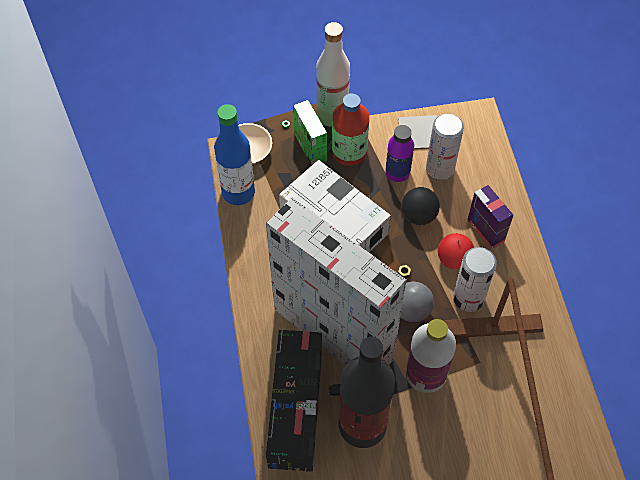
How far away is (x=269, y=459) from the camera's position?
1.382m

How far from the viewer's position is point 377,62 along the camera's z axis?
118.77 inches

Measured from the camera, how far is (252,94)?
9.683ft

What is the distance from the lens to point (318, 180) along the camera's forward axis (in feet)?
5.290

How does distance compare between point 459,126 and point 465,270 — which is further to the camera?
point 459,126

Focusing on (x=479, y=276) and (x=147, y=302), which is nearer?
(x=479, y=276)

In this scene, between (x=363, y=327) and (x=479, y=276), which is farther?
(x=479, y=276)

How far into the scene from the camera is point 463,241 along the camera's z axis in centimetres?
156.0

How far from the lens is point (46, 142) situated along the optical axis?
1401mm

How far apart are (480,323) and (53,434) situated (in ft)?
2.339

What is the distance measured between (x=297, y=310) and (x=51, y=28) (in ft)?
6.565

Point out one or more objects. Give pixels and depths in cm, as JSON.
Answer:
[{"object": "ball", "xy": [416, 302], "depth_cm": 149.4}]

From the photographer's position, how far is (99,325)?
1.629 m

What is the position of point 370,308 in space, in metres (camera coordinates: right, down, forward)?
(0.069, 0.094, 1.270)

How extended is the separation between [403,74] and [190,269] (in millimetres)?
955

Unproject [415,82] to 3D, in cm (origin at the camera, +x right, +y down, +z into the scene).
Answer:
(30.6, -50.4, 297.5)

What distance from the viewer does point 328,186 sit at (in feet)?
5.270

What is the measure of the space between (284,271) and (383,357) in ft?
0.680
